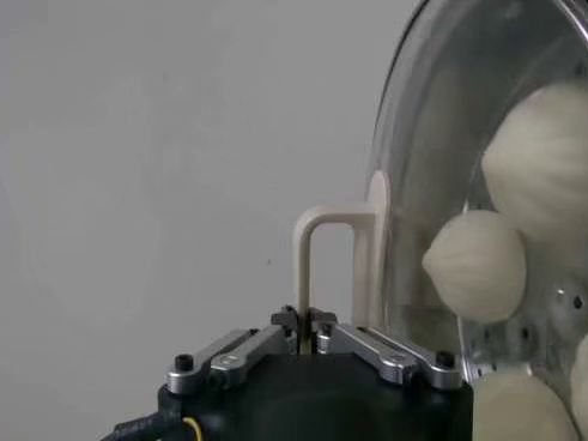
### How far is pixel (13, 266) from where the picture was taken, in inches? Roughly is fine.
about 20 inches

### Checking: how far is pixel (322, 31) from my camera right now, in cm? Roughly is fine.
about 47 centimetres

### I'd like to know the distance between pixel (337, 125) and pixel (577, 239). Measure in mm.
about 330 millimetres

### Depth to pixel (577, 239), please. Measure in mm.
about 192 millimetres

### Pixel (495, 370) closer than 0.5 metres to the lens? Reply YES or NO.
YES

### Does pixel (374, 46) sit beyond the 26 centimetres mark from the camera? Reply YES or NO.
YES

